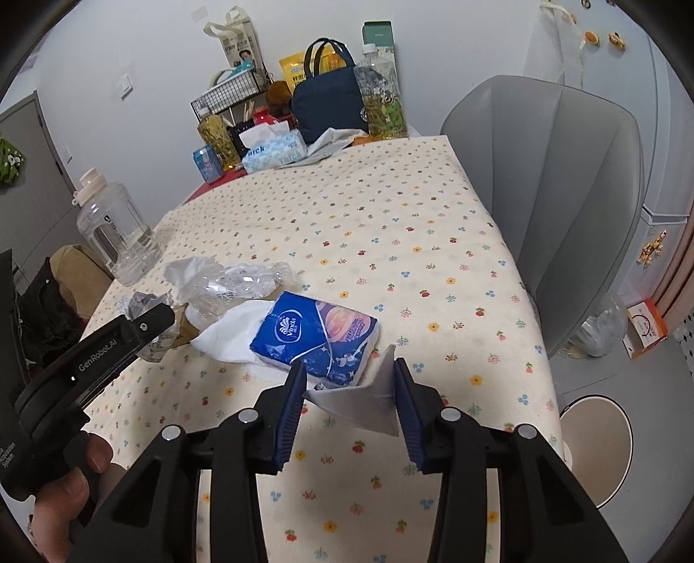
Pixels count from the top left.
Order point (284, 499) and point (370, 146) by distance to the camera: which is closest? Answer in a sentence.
Looking at point (284, 499) and point (370, 146), the camera sits closer to point (284, 499).
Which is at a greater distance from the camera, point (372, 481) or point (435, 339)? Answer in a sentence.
In terms of distance to the camera, between point (372, 481) and point (435, 339) the larger belongs to point (435, 339).
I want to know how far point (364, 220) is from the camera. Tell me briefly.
Point (364, 220) is at a depth of 0.300 m.
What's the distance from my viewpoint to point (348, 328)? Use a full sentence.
The distance between the camera and point (348, 328) comes out to 0.177 m.
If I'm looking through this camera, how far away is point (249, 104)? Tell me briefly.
The image puts point (249, 104) at a depth of 0.669 m.
